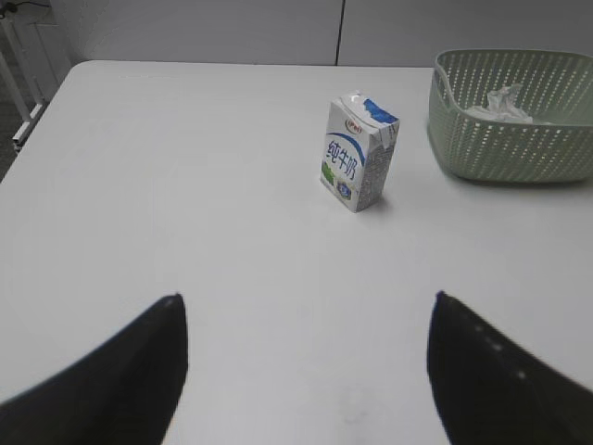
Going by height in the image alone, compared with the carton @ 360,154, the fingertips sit lower.
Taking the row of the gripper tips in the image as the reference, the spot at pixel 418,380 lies below it.
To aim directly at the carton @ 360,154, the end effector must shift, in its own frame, down.
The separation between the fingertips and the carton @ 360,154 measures 0.331 m.
